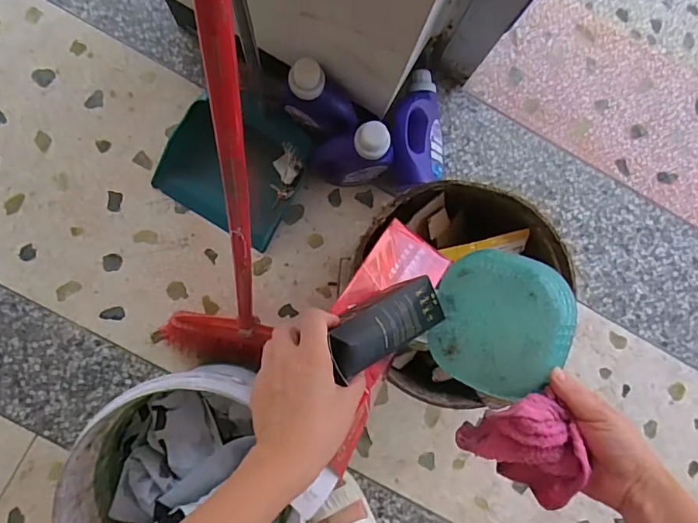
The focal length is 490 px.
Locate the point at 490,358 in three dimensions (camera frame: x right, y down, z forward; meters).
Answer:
(0.137, 0.094, 0.476)

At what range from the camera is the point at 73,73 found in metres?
0.935

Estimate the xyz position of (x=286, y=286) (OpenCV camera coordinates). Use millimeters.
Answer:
(-119, 48, 941)

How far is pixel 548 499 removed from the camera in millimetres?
462

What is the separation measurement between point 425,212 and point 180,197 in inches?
19.65

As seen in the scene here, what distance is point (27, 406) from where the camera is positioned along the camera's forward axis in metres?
0.889

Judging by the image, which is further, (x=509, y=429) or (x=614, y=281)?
(x=614, y=281)

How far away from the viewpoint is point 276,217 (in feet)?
3.063

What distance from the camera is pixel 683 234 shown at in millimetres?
1026

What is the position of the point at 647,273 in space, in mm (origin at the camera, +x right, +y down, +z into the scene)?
(618, 25, 1015)

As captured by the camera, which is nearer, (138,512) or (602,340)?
(138,512)

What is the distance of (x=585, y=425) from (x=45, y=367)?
885 millimetres

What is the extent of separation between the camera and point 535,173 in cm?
100.0

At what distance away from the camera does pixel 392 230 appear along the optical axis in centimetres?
58.8

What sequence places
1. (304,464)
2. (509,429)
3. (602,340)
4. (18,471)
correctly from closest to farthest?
(304,464)
(509,429)
(18,471)
(602,340)

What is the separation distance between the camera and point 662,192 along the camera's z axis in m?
1.026

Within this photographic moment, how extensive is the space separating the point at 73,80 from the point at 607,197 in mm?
1072

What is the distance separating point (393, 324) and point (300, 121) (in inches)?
21.22

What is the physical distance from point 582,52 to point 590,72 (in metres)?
0.046

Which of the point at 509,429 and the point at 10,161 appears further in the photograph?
the point at 10,161

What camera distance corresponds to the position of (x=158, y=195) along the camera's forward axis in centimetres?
93.1

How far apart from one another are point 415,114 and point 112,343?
0.685 m

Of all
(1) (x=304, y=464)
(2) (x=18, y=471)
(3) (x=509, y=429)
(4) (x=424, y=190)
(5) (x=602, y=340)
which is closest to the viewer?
(1) (x=304, y=464)
